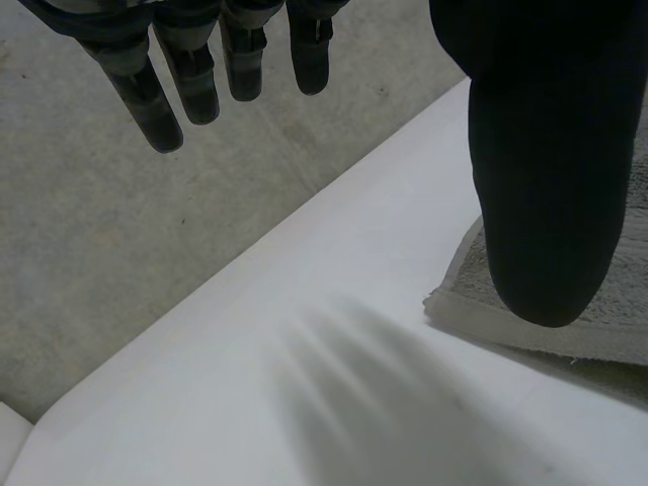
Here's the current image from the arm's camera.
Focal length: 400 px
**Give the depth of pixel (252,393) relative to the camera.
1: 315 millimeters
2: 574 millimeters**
1

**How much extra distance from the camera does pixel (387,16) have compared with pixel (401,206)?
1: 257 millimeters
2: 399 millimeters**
1

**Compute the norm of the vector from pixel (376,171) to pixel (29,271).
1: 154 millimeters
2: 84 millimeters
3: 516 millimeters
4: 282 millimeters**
3

